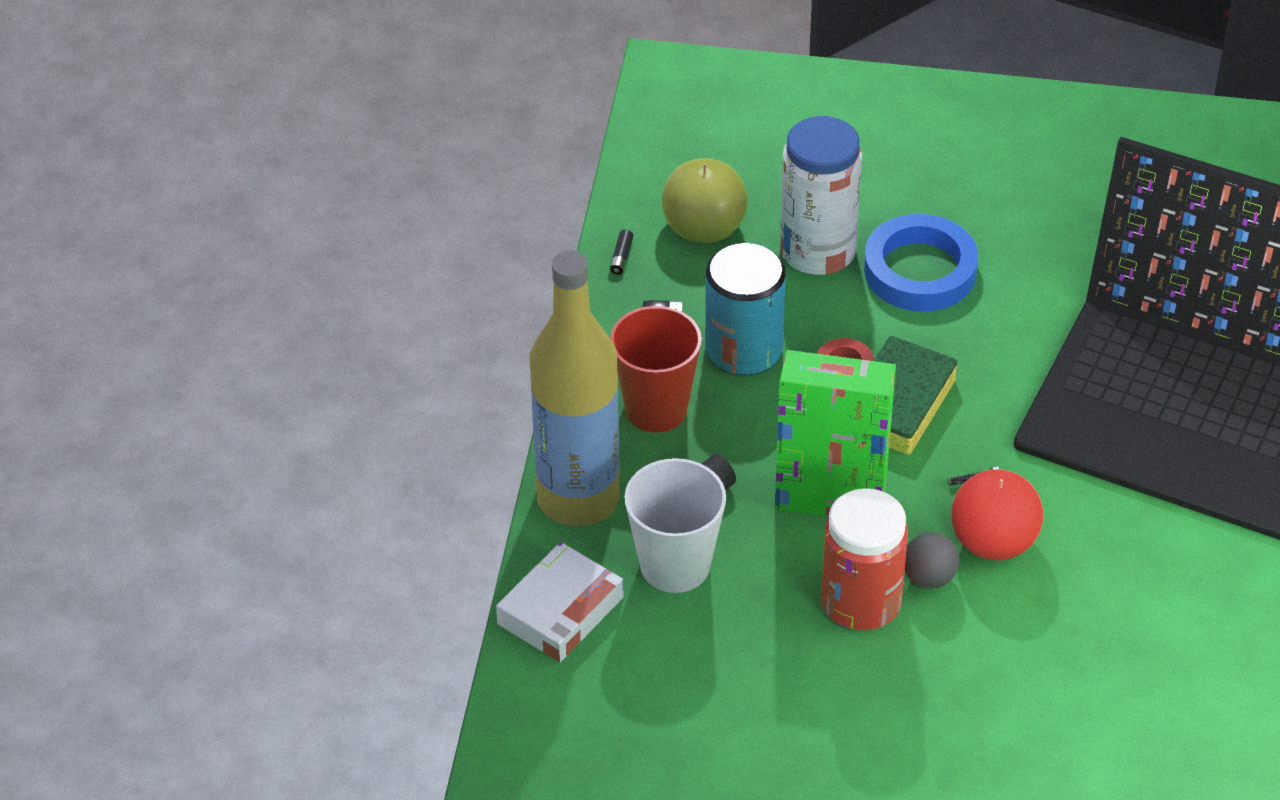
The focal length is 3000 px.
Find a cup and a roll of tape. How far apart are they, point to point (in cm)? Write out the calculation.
Cup: at (656, 365), depth: about 281.6 cm
Roll of tape: at (918, 290), depth: about 288.5 cm
Offset across the image: about 26.2 cm
Depth offset = 288.5 - 281.6 = 6.9 cm
Total distance = sqrt(offset across the image^2 + depth offset^2) = sqrt(26.2^2 + 6.9^2) = 27.1 cm
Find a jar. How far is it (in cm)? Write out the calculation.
Pixel: (864, 559)
Edge pixels: (823, 556), (904, 562)
Apparent size = sqrt((904 - 823)^2 + (562 - 556)^2) = 81 px
Real size: about 7.0 cm
Distance from the camera = focal length * real size / apparent size = 3000 * 7.0 / 81 = 259.3 cm
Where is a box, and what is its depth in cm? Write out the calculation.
Pixel: (560, 601)
Edge pixels: (523, 638), (597, 564)
Apparent size = sqrt((597 - 523)^2 + (638 - 564)^2) = 105 px
Real size: about 9.6 cm
Distance from the camera = focal length * real size / apparent size = 3000 * 9.6 / 105 = 274.3 cm
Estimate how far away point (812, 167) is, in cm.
282.6
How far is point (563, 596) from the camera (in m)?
2.634
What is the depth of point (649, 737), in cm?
256.6
